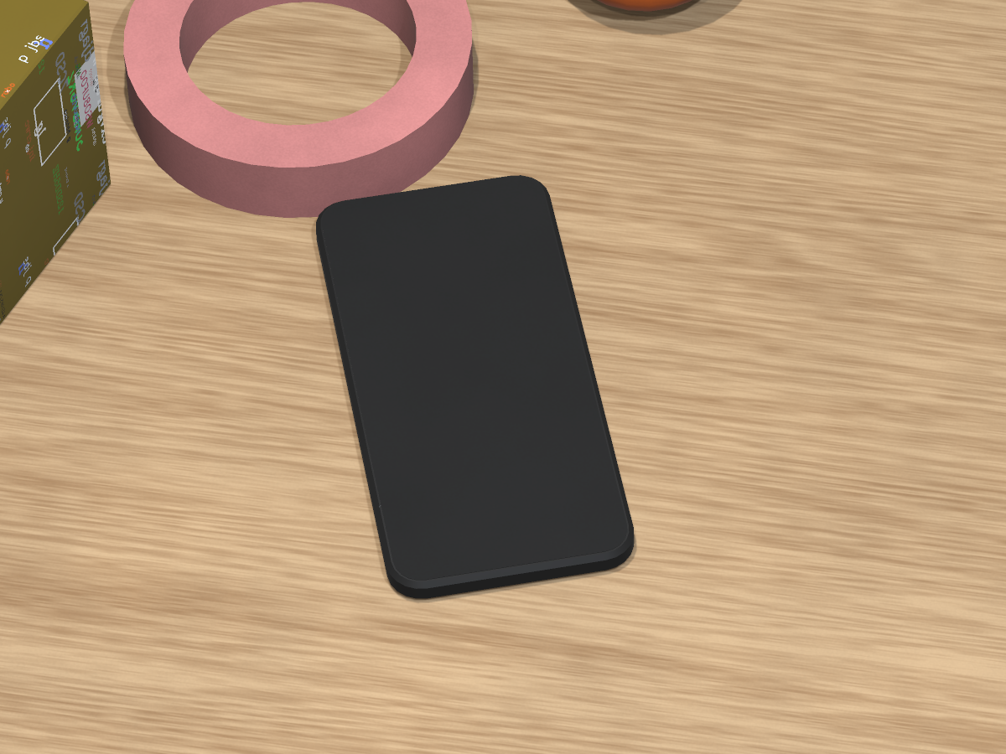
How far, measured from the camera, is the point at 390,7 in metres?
1.534

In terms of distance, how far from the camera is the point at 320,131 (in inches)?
58.41

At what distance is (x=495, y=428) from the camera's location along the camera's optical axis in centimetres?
142.8

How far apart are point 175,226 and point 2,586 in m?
0.148

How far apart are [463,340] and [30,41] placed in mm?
160

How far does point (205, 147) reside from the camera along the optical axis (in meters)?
1.480

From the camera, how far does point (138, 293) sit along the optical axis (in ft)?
4.838

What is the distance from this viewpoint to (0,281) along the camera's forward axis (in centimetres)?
145.5

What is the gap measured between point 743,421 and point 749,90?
0.137 meters

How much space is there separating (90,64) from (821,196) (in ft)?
0.771

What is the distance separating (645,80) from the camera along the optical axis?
152.7cm

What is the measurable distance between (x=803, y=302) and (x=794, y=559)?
100 millimetres

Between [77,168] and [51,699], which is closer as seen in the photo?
[51,699]

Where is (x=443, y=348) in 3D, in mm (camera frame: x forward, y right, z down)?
(1448, -18, -9)

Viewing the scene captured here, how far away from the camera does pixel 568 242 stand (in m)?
1.485

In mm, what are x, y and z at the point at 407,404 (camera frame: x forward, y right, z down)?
(1435, -29, 8)

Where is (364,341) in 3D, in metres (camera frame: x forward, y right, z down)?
(1.450, -0.043, -0.011)

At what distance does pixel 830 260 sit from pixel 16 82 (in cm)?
26.2

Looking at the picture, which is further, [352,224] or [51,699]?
[352,224]

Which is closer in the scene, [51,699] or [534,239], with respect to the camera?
[51,699]

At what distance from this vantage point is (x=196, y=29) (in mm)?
1531
